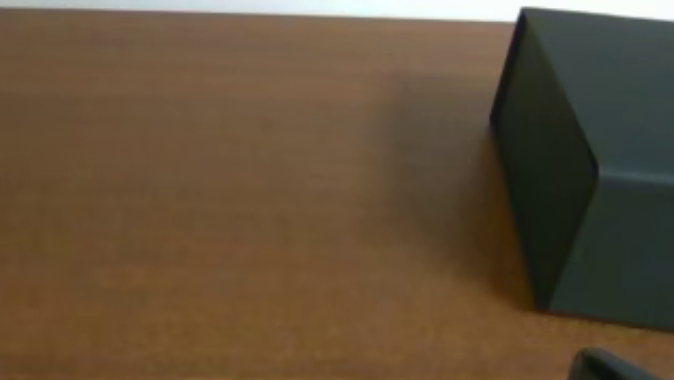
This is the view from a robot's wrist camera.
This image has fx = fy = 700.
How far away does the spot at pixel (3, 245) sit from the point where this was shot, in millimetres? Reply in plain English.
The spot at pixel (3, 245) is at a depth of 340 mm.

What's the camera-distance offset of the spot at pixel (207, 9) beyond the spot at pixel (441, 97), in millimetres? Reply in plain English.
Relative to the spot at pixel (441, 97), the spot at pixel (207, 9) is further back by 90 mm.

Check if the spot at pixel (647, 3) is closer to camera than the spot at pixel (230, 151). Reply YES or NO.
NO.

